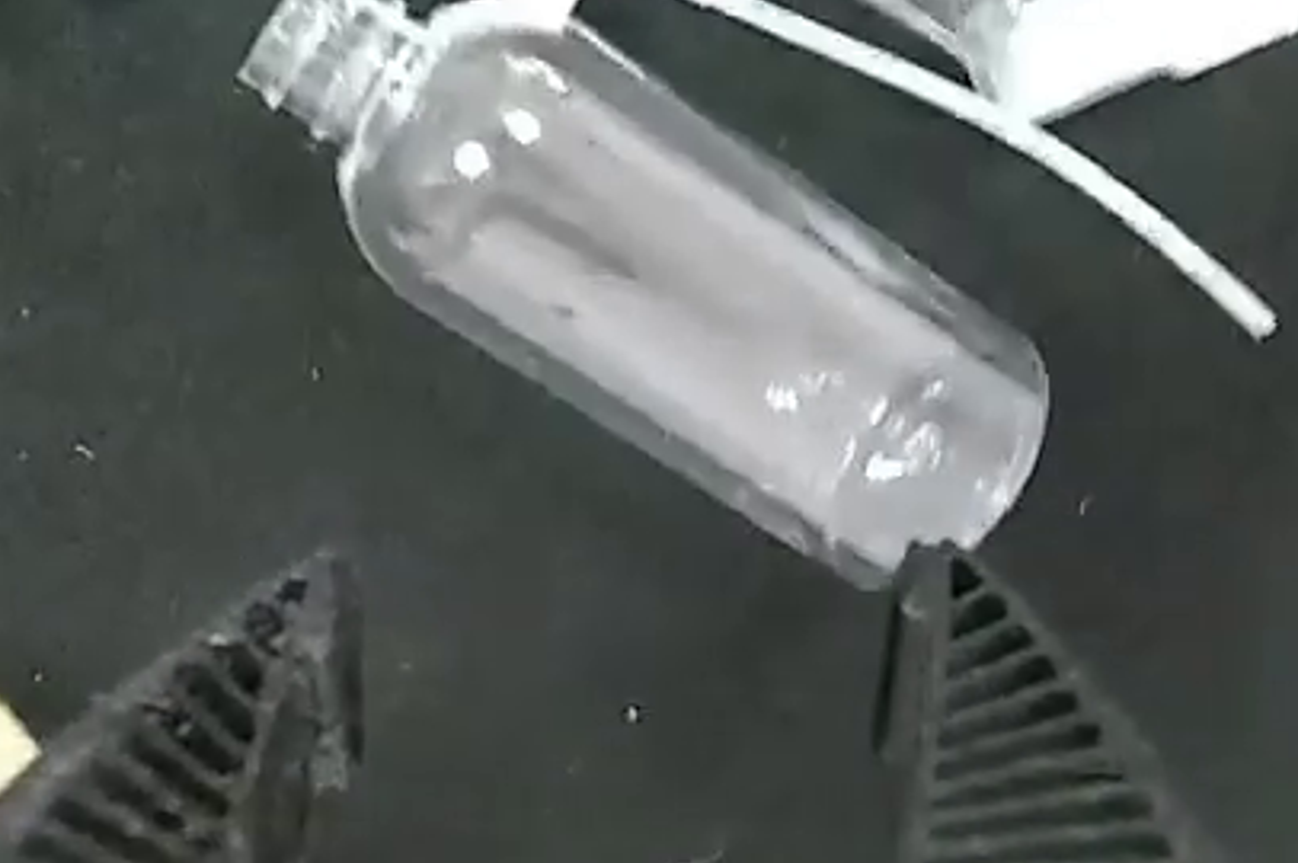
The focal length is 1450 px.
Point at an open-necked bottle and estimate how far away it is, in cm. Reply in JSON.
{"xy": [688, 282], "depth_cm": 19.1}
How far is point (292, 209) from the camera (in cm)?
20.7
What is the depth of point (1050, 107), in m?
0.210
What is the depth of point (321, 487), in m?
0.221
